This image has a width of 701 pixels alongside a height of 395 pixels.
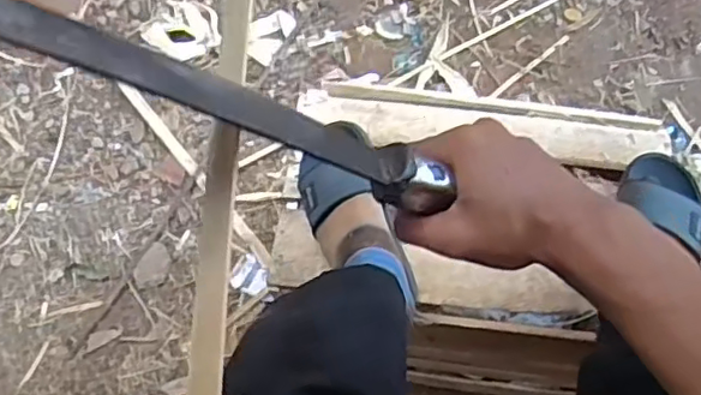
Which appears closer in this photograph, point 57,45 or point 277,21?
point 57,45

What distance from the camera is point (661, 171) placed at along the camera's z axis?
0.873 meters

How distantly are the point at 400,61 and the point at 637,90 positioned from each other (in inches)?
19.93

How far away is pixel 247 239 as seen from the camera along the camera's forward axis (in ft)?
4.487

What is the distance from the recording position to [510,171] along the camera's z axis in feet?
1.294

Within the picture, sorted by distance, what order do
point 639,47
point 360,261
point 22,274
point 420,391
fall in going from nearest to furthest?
1. point 360,261
2. point 420,391
3. point 22,274
4. point 639,47

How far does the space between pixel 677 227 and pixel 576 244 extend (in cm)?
55.0

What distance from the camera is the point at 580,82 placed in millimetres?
1494

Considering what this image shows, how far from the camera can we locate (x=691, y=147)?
1.410 metres

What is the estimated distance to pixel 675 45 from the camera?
1.518m

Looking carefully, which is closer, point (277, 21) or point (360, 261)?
point (360, 261)

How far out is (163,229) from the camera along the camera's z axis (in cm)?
139.0

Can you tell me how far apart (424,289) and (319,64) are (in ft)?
2.625

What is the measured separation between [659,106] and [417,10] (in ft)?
1.851

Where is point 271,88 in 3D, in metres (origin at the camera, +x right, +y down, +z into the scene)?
(-0.168, -0.238, 1.521)

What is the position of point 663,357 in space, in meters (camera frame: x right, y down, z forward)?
(0.149, 0.076, 0.337)

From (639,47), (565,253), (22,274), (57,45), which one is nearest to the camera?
(57,45)

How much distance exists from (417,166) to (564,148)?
2.028 ft

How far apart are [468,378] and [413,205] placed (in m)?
0.848

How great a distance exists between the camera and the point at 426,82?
147.5 centimetres

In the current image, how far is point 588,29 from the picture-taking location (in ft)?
5.062

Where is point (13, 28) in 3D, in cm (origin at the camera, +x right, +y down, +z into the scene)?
(-13.5, -6.8, 28.4)

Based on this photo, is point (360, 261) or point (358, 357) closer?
point (358, 357)
